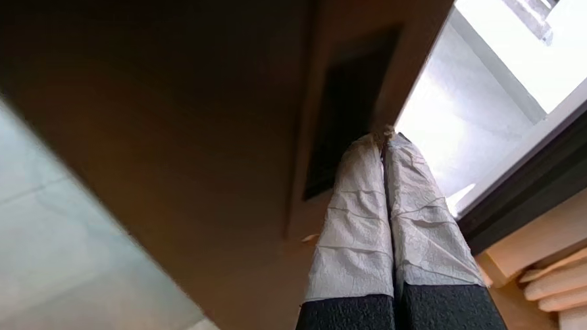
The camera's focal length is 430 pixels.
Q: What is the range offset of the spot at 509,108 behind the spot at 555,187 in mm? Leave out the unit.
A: 662
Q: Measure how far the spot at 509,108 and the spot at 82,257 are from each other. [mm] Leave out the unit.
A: 1396
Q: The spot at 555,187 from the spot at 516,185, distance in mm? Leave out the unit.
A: 93
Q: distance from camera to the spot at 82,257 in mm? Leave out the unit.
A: 1138
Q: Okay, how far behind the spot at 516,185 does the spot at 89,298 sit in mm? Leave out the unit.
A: 235
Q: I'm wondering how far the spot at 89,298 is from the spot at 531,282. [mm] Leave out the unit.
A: 1130
